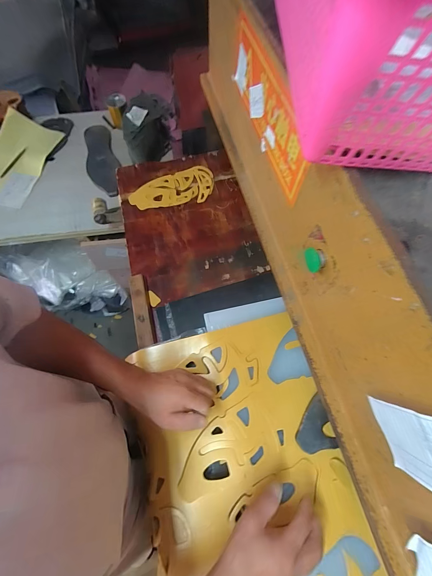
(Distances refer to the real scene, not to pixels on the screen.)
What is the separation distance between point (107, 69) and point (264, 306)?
244.6 cm

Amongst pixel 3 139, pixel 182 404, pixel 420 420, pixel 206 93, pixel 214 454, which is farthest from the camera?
pixel 3 139

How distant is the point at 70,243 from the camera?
4.207ft

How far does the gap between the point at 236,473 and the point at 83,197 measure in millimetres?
893

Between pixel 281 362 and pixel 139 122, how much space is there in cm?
79.6

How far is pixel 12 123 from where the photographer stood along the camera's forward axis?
987 mm

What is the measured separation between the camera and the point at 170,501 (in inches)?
18.12

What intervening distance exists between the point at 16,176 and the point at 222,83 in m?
0.784

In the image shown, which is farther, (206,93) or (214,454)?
(206,93)

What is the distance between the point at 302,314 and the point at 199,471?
1.091 feet

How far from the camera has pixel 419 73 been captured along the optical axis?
0.680 feet

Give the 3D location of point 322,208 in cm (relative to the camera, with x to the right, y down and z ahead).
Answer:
(14.8, -11.2, 38.3)

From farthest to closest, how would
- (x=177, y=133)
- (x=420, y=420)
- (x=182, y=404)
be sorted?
(x=177, y=133), (x=182, y=404), (x=420, y=420)

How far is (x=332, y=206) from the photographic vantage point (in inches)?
14.05

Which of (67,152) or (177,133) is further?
(177,133)

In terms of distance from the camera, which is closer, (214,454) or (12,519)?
(12,519)

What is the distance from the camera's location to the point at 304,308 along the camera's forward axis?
49.8cm

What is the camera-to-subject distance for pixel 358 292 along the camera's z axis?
348mm

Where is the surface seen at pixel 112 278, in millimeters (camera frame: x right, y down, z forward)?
(-490, -45, 1307)

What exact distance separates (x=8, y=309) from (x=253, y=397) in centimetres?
41.9

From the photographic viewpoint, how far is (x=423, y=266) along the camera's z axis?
0.974ft

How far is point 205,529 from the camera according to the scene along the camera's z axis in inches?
17.61

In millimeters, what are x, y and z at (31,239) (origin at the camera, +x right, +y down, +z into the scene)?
(-590, -155, 877)
